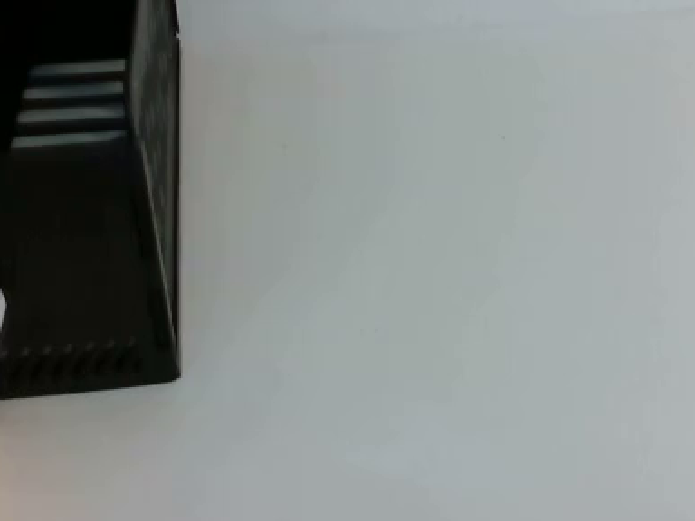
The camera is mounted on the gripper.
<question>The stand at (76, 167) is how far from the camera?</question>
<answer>The stand at (76, 167) sits about 318 mm away.</answer>
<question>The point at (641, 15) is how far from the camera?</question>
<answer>The point at (641, 15) sits about 600 mm away.</answer>
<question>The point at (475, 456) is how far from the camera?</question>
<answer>The point at (475, 456) sits about 341 mm away.</answer>
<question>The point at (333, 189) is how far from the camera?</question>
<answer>The point at (333, 189) sits about 471 mm away.</answer>
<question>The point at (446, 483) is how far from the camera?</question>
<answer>The point at (446, 483) sits about 333 mm away.</answer>
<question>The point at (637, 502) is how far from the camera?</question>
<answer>The point at (637, 502) sits about 325 mm away.</answer>
